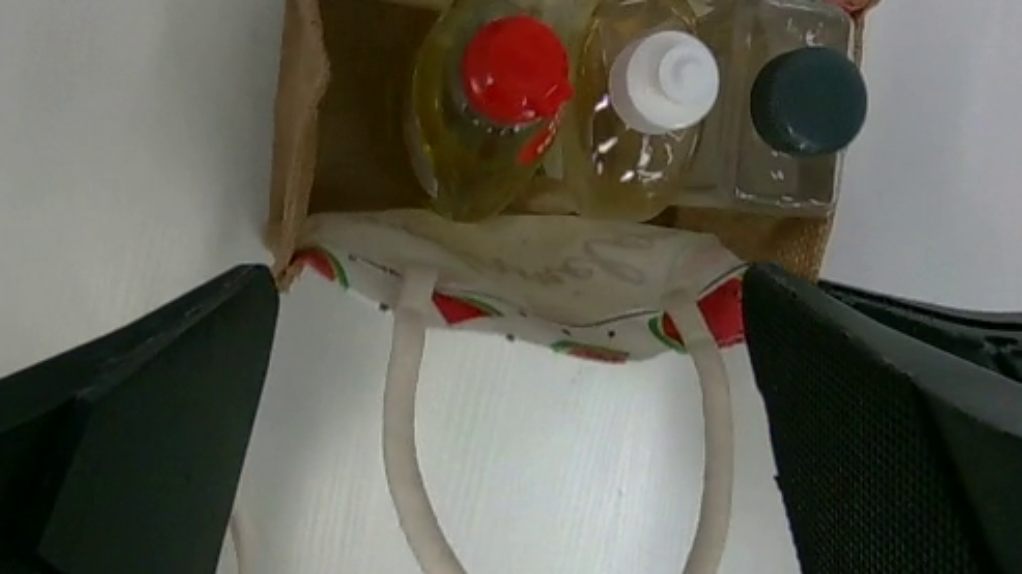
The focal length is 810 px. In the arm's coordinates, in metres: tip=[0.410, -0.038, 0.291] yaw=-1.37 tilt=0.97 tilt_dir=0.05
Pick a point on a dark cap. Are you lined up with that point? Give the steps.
Dark cap: pixel (807, 102)
Going straight down, the gripper lands at: (420, 267)
Error right in the image ≈ 0.118 m
Error up in the image ≈ 0.052 m
Image right, in the arm's axes = (cos(yaw), sin(yaw)) = (cos(-1.37), sin(-1.37)) = (0.199, -0.980)
Image up, in the arm's axes = (-sin(yaw), cos(yaw)) = (0.980, 0.199)
Move = error right × image right + error up × image up = 0.118 × (0.199, -0.980) + 0.052 × (0.980, 0.199) = (0.074, -0.105) m
New position = tip + move = (0.410, -0.038) + (0.074, -0.105) = (0.484, -0.143) m
Length of the move = √(0.074² + (-0.105)²) = 0.128 m
Lined up (within 0.02 m)? 0.128 ≥ 0.02, so no
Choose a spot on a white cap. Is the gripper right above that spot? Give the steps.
White cap: pixel (672, 77)
Going straight down, the gripper lands at: (420, 267)
Error right in the image ≈ 0.068 m
Error up in the image ≈ 0.057 m
Image right, in the arm's axes = (cos(yaw), sin(yaw)) = (cos(-1.37), sin(-1.37)) = (0.199, -0.980)
Image up, in the arm's axes = (-sin(yaw), cos(yaw)) = (0.980, 0.199)
Move = error right × image right + error up × image up = 0.068 × (0.199, -0.980) + 0.057 × (0.980, 0.199) = (0.069, -0.055) m
New position = tip + move = (0.410, -0.038) + (0.069, -0.055) = (0.479, -0.093) m
Length of the move = √(0.069² + (-0.055)²) = 0.088 m
Lined up (within 0.02 m)? 0.088 ≥ 0.02, so no
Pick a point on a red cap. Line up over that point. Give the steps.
Red cap: pixel (517, 67)
Going straight down, the gripper lands at: (420, 267)
Error right in the image ≈ 0.017 m
Error up in the image ≈ 0.055 m
Image right, in the arm's axes = (cos(yaw), sin(yaw)) = (cos(-1.37), sin(-1.37)) = (0.199, -0.980)
Image up, in the arm's axes = (-sin(yaw), cos(yaw)) = (0.980, 0.199)
Move = error right × image right + error up × image up = 0.017 × (0.199, -0.980) + 0.055 × (0.980, 0.199) = (0.057, -0.006) m
New position = tip + move = (0.410, -0.038) + (0.057, -0.006) = (0.467, -0.044) m
Length of the move = √(0.057² + (-0.006)²) = 0.057 m
Lined up to begin with (within 0.02 m)? 0.057 ≥ 0.02, so no
